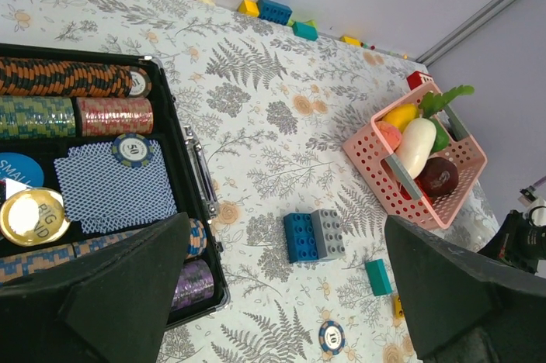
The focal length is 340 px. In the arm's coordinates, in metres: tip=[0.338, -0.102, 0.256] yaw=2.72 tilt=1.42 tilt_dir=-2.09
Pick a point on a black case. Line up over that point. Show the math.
Black case: at (189, 177)
Spot straight below the gripper: (156, 302)
Gap right in the picture ≈ 0.000 m
Gap up in the picture ≈ 0.122 m
Picture right, in the arm's axes = (cos(yaw), sin(yaw)) = (cos(2.72), sin(2.72)) = (-0.912, 0.409)
Picture up, in the arm's axes = (-sin(yaw), cos(yaw)) = (-0.409, -0.912)
Move = gap right × picture right + gap up × picture up = 0.000 × (-0.912, 0.409) + 0.122 × (-0.409, -0.912) = (-0.050, -0.111) m
Goal = tip + move = (0.338, -0.102) + (-0.050, -0.111) = (0.288, -0.213) m
Distance to move = √((-0.050)² + (-0.111)²) = 0.122 m
Lined up before moving (within 0.02 m)? 0.122 ≥ 0.02, so no
